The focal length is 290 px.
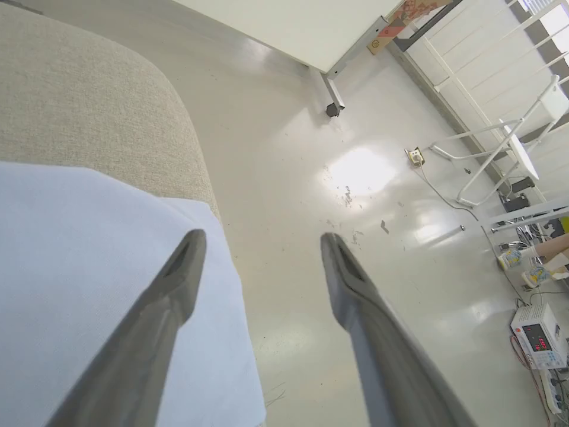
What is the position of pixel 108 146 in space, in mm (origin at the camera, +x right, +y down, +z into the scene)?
(-137, -53, 213)

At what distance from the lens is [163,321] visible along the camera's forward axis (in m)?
0.070

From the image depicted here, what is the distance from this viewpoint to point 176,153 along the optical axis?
0.908 feet

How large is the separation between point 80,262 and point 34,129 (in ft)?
0.356

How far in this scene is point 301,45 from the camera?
120.5 centimetres

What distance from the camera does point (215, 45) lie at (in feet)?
3.433

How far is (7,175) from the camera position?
0.117 metres

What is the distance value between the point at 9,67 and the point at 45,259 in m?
0.161

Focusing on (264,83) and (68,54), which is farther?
(264,83)

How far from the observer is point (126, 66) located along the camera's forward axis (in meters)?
0.274

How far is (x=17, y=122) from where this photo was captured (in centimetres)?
16.9

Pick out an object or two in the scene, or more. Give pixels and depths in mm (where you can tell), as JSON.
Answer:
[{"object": "blue garment", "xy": [21, 285], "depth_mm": 118}, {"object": "glossy floor", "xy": [300, 177]}]

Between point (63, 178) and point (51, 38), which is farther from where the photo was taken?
point (51, 38)

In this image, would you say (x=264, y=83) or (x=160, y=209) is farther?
(x=264, y=83)

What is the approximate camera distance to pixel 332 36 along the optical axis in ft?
3.948

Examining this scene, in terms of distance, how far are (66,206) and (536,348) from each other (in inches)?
83.60

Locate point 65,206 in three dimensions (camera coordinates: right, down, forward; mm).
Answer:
(-111, -3, 137)

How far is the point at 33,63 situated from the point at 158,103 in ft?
0.357
